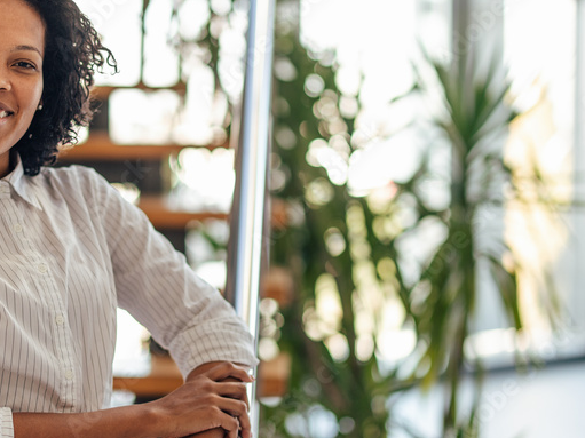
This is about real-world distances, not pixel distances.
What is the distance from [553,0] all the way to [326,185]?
382cm

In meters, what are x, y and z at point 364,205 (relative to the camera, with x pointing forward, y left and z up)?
(3.12, -0.22, 0.04)

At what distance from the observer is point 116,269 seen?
139 cm

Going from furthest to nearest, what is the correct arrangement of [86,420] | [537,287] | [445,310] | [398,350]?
[398,350] → [537,287] → [445,310] → [86,420]

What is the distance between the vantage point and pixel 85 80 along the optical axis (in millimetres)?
1385

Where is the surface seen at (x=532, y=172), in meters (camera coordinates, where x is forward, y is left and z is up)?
(3.27, -0.76, 0.15)

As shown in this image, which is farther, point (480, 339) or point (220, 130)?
point (480, 339)

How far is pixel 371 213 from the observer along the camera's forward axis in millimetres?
3114

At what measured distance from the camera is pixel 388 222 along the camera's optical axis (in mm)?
3357

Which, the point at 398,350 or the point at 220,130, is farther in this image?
the point at 398,350

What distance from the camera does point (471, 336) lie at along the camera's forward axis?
10.2ft

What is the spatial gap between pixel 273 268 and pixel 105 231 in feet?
5.43

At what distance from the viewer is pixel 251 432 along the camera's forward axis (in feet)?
4.31

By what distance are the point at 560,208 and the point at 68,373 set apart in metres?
2.49

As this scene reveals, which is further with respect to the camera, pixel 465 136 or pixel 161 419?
pixel 465 136

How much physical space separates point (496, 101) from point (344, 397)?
39.1 inches

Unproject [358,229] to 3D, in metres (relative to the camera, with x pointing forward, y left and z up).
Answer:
(3.52, -0.23, -0.04)

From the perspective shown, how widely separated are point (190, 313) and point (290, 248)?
71.8 inches

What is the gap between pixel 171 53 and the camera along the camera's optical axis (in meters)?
3.70

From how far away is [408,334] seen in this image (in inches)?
226

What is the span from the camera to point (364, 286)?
14.7 ft

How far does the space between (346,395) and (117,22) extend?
213cm

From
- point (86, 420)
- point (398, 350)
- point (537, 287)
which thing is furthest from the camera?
point (398, 350)
